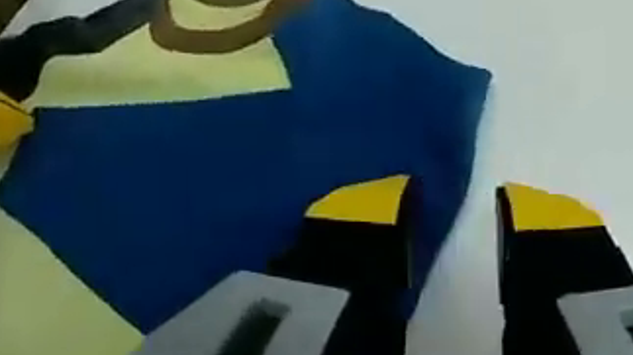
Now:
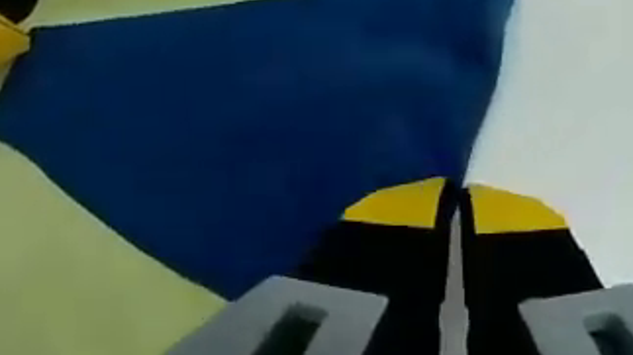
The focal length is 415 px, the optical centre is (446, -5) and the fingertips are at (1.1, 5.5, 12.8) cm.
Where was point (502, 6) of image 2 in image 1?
[475, 104]
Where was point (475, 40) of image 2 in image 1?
[448, 142]
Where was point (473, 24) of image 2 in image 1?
[446, 124]
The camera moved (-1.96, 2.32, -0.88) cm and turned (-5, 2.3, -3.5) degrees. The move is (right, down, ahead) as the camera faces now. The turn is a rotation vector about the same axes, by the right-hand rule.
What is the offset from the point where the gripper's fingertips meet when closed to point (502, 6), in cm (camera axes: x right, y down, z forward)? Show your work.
Match in image 1: (475, 104)
Lens distortion: small
Corrected for the turn = (475, 104) rotated by (5, -2.3, 3.5) degrees = (452, 67)
Disparity in y = 67 - 6 = 61 px
Pixels from centre = 67 - (-5) = 72 px
Depth = (focal length × move down - pixels from centre × move ahead) / disparity = (415 × 2.32 - 72 × (-0.88)) / 61 = (962.8 - (-63.36)) / 61 = 1026.16 / 61 = 16.8 cm
Right of the camera = (x - centre x) × depth / focal length = (502 - 446) × 16.8 / 415 = 2.3 cm
Down from the camera = (y - centre y) × depth / focal length = (6 - (-5)) × 16.8 / 415 = 0.4 cm
From the fingertips = (right, down, depth) - fingertips = (2.3, 0.4, 16.8) - (1.1, 5.5, 12.8) = (1.2, -5.1, 4.0) cm
If I closed now, would that point be between the fingertips? no
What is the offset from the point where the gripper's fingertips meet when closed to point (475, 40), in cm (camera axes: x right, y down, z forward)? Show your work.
Match in image 1: (448, 142)
Lens distortion: too large to triangulate
Depth by eye ≈ 15.3 cm
Right of the camera = (x - centre x) × depth / focal length = (475 - 446) × 15.3 / 415 = 1.1 cm
Down from the camera = (y - centre y) × depth / focal length = (40 - (-5)) × 15.3 / 415 = 1.7 cm
From the fingertips = (right, down, depth) - fingertips = (1.1, 1.7, 15.3) - (1.1, 5.5, 12.8) = (0.0, -3.8, 2.5) cm
If I closed now, would that point be between the fingertips? no
